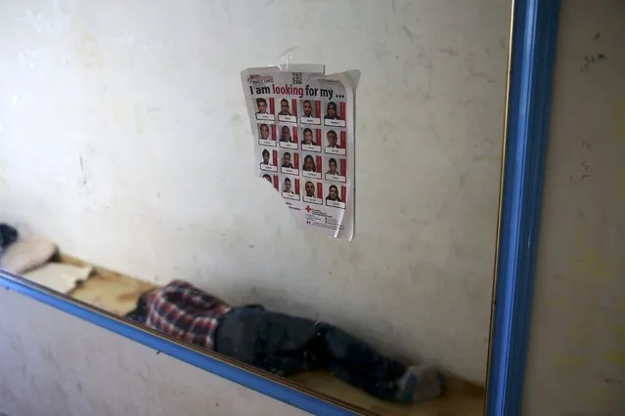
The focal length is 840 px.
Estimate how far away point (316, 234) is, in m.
2.06
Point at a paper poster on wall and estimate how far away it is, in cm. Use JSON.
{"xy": [305, 143], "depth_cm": 199.9}
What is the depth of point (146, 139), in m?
2.31
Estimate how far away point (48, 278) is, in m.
2.56
